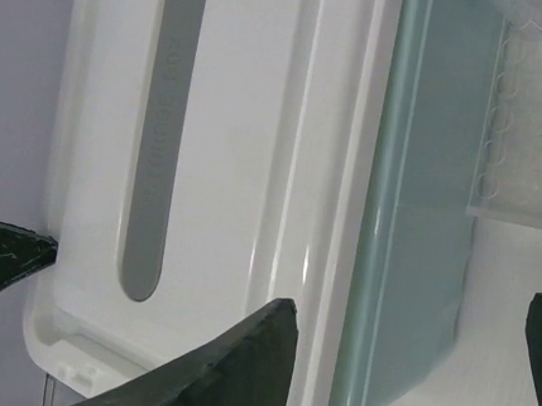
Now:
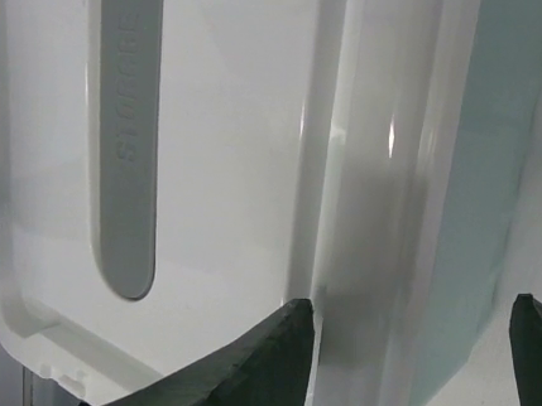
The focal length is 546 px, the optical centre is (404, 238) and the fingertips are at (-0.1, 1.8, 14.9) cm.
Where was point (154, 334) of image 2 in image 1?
[154, 331]
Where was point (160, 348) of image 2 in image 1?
[158, 344]
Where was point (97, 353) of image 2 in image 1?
[107, 353]
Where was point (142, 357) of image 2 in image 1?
[145, 351]
